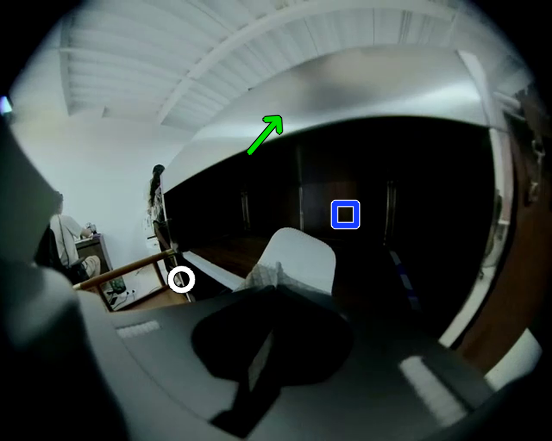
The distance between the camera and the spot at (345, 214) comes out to 486 millimetres.
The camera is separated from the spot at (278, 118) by 105 millimetres.
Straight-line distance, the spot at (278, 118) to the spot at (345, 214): 472 millimetres.
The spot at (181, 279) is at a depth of 462 millimetres.
